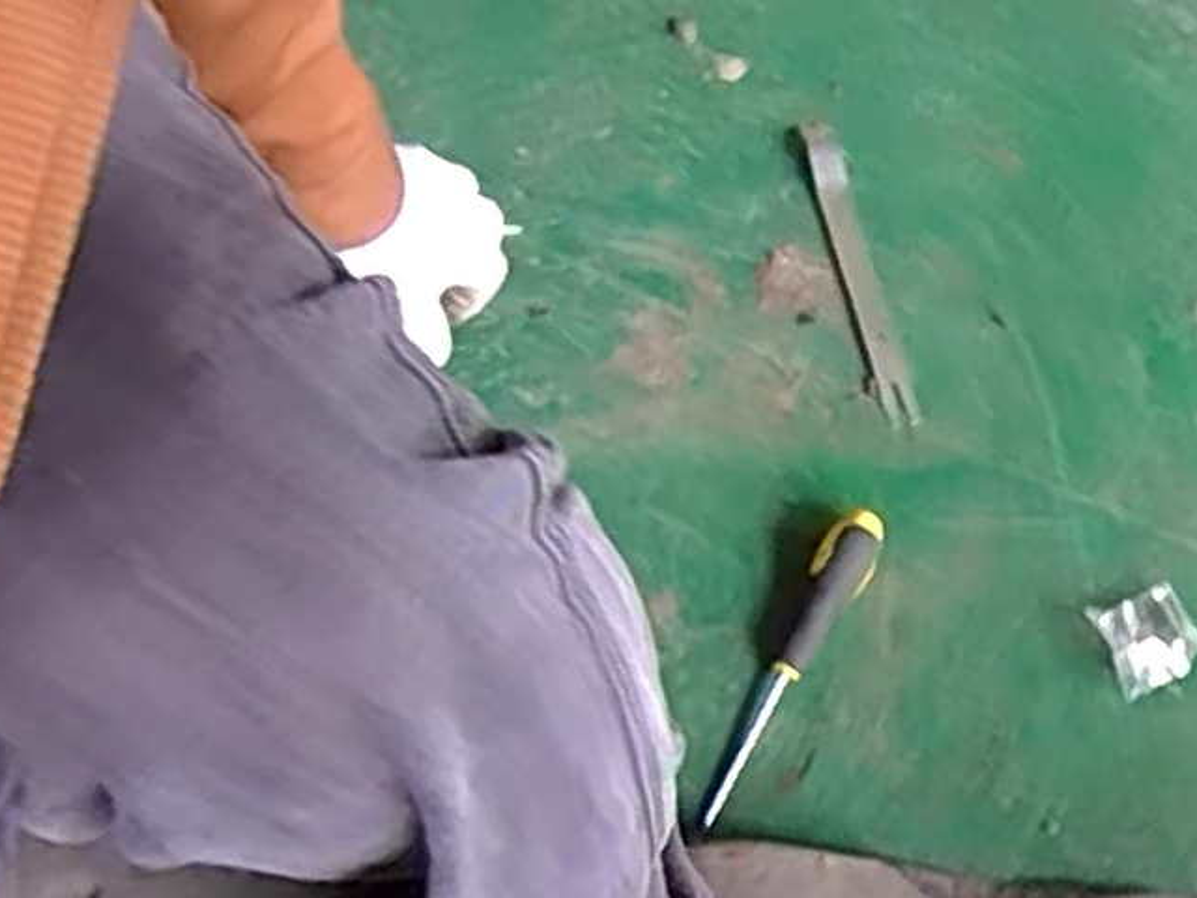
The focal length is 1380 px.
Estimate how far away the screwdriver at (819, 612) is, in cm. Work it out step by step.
Edges: (858, 508), (713, 825)
Real span across the view ≈ 20.7 cm
Span in pixels = √((858 − 713)² + (825 − 508)²) = 349 px
Depth = focal length × real span / span in pixels = 1380 × 20.7 / 349 = 81.9 cm
